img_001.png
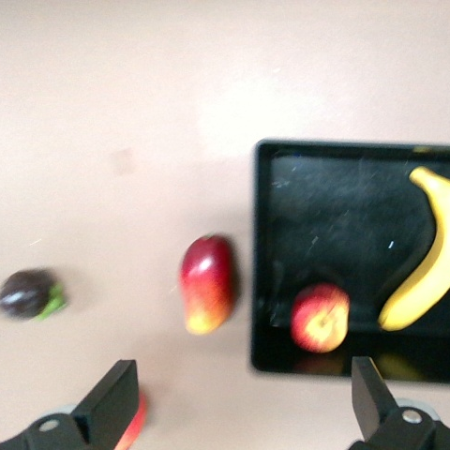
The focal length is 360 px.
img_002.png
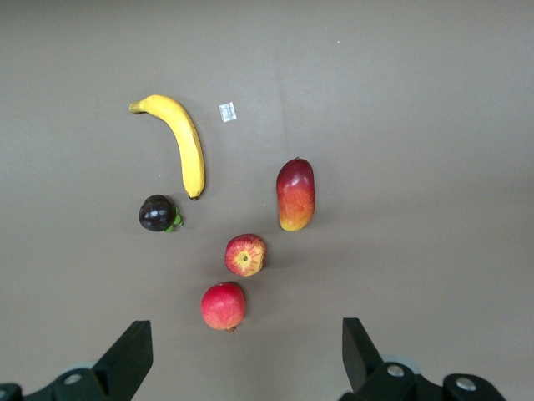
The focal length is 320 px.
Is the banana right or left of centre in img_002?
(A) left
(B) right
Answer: A
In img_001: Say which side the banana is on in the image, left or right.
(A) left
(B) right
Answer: B
